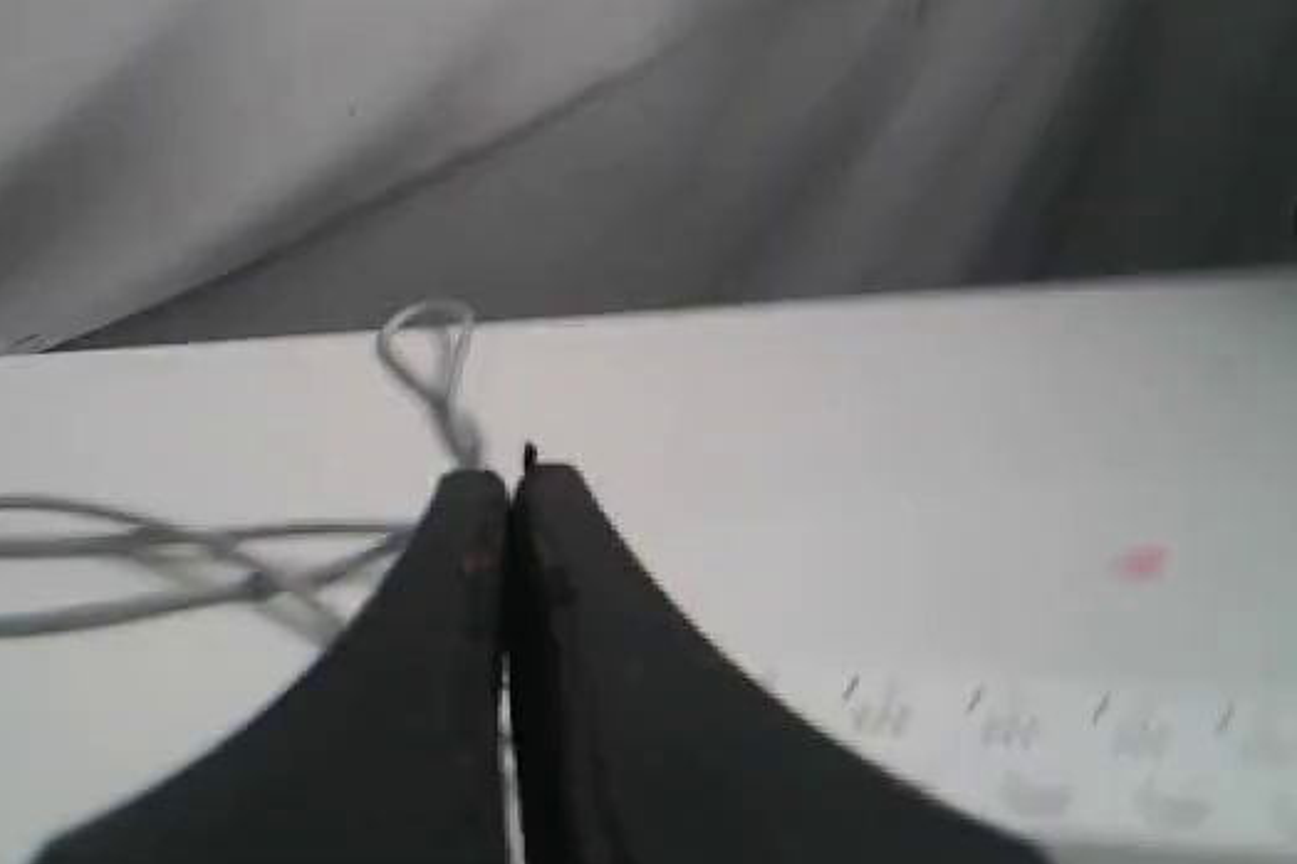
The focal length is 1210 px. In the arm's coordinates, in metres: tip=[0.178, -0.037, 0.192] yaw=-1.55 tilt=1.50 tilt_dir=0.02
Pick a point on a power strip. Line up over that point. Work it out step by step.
Power strip: pixel (1157, 790)
Going straight down, the gripper lands: below the image
Error right in the image ≈ 0.213 m
Error up in the image ≈ 0.173 m
Image right, in the arm's axes = (cos(yaw), sin(yaw)) = (cos(-1.55), sin(-1.55)) = (0.021, -1.000)
Image up, in the arm's axes = (-sin(yaw), cos(yaw)) = (1.000, 0.021)
Move = error right × image right + error up × image up = 0.213 × (0.021, -1.000) + 0.173 × (1.000, 0.021) = (0.177, -0.209) m
Goal = tip + move = (0.178, -0.037) + (0.177, -0.209) = (0.355, -0.246) m
Length of the move = √(0.177² + (-0.209)²) = 0.274 m
Already lined up (within 0.02 m)? 0.274 ≥ 0.02, so no
